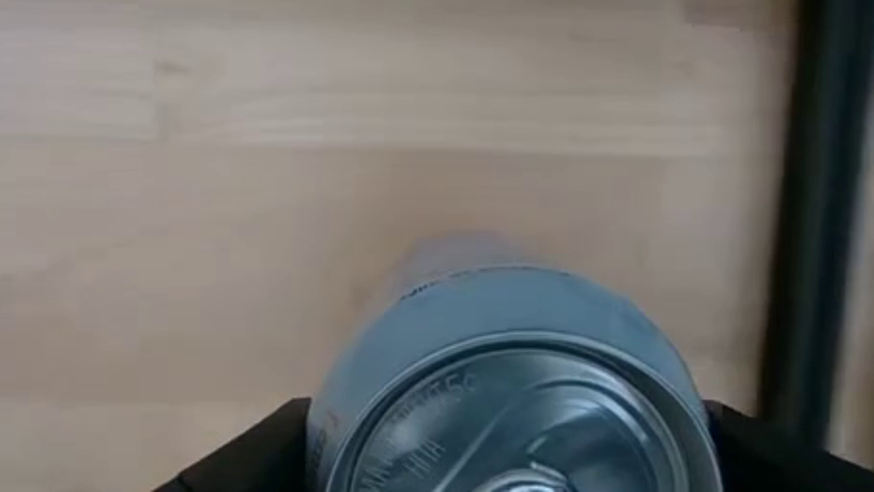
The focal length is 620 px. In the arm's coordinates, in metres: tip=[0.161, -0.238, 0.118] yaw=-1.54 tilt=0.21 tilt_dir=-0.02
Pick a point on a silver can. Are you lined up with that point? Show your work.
Silver can: pixel (515, 471)
Where the gripper would land: (507, 418)
Gap right in the image ≈ -0.002 m
Gap up in the image ≈ 0.001 m
Image right, in the arm's axes = (cos(yaw), sin(yaw)) = (cos(-1.54), sin(-1.54)) = (0.031, -1.000)
Image up, in the arm's axes = (-sin(yaw), cos(yaw)) = (1.000, 0.031)
Move = gap right * image right + gap up * image up = -0.002 * (0.031, -1.000) + 0.001 * (1.000, 0.031) = (0.001, 0.002) m
Goal = tip + move = (0.161, -0.238) + (0.001, 0.002) = (0.162, -0.236) m
Length of the move = sqrt(0.001^2 + 0.002^2) = 0.002 m
Lined up (within 0.02 m)? 0.002 < 0.02, so yes
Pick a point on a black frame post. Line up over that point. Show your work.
Black frame post: pixel (821, 212)
Where the gripper would land: (507, 418)
Gap right in the image ≈ 0.122 m
Gap up in the image ≈ 0.037 m
Image right, in the arm's axes = (cos(yaw), sin(yaw)) = (cos(-1.54), sin(-1.54)) = (0.031, -1.000)
Image up, in the arm's axes = (-sin(yaw), cos(yaw)) = (1.000, 0.031)
Move = gap right * image right + gap up * image up = 0.122 * (0.031, -1.000) + 0.037 * (1.000, 0.031) = (0.041, -0.121) m
Goal = tip + move = (0.161, -0.238) + (0.041, -0.121) = (0.202, -0.359) m
Length of the move = sqrt(0.041^2 + (-0.121)^2) = 0.128 m
Lined up before moving (within 0.02 m)? 0.128 >= 0.02, so no
